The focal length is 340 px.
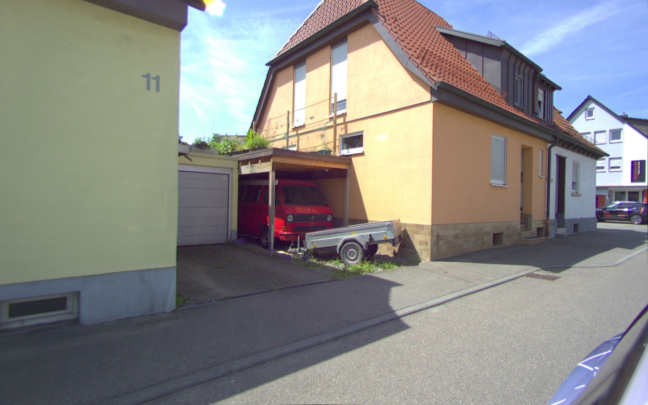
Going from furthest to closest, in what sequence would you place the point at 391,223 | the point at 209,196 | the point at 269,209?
the point at 209,196 → the point at 269,209 → the point at 391,223

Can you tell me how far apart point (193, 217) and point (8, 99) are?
19.5 feet

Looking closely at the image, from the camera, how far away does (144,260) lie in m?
6.98

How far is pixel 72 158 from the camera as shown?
11.8 ft

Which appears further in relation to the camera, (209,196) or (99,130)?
(209,196)

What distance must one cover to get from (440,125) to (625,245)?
329 inches

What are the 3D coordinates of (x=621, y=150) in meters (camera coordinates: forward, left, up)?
(33.09, -29.78, 4.63)

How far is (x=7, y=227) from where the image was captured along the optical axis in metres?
3.30

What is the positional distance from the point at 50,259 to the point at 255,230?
6.76 metres

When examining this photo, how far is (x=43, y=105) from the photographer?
345cm

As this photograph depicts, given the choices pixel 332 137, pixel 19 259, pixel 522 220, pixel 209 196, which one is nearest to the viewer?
pixel 19 259

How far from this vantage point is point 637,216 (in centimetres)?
2484

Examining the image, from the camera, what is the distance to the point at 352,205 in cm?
983

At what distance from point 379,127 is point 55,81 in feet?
23.3

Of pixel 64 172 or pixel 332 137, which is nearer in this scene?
pixel 64 172

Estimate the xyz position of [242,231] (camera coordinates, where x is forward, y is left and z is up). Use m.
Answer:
(11.28, 2.61, -1.07)

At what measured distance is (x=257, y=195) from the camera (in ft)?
34.1

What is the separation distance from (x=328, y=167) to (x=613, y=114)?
1500 inches

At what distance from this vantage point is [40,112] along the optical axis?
3.44m

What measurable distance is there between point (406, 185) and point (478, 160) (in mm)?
2360

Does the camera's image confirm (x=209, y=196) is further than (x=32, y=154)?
Yes

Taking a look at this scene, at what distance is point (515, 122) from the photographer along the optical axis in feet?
32.4

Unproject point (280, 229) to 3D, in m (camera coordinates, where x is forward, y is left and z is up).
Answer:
(9.05, 1.06, -0.80)
